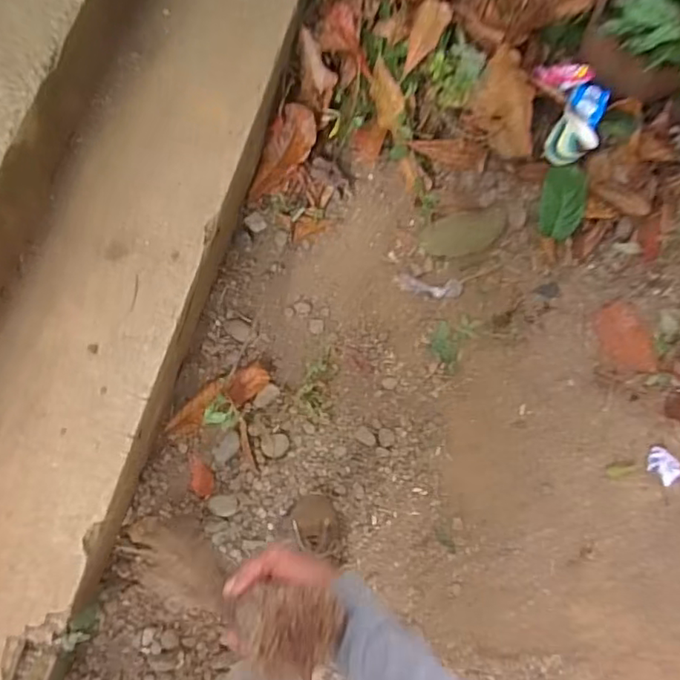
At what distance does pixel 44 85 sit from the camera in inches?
37.40

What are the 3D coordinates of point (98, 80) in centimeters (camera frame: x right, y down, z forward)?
(-45.2, -48.6, 108.6)

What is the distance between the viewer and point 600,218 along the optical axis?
4.313 feet

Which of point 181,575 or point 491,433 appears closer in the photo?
point 181,575

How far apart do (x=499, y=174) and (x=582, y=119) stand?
0.22 m

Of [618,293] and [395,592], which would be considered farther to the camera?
[618,293]

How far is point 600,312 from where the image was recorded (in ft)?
4.35

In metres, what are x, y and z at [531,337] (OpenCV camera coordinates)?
(0.429, -0.006, 1.302)

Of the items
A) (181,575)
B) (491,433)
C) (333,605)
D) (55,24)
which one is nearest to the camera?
(333,605)

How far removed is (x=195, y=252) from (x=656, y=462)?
106.1 cm

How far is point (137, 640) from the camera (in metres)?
1.07

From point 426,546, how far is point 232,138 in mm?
894

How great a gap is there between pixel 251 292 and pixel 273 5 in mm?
595

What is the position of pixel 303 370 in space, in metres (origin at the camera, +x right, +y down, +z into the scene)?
(-0.076, 0.064, 1.225)

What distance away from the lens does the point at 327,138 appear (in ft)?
4.32

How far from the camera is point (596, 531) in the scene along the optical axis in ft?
4.04

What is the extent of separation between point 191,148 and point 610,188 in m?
0.92

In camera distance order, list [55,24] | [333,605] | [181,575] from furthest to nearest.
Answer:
[55,24] → [181,575] → [333,605]

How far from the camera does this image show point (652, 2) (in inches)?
41.27

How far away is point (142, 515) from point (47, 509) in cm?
20.3

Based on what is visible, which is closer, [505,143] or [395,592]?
[395,592]

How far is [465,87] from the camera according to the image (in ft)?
4.34

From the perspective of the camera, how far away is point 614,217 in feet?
4.31
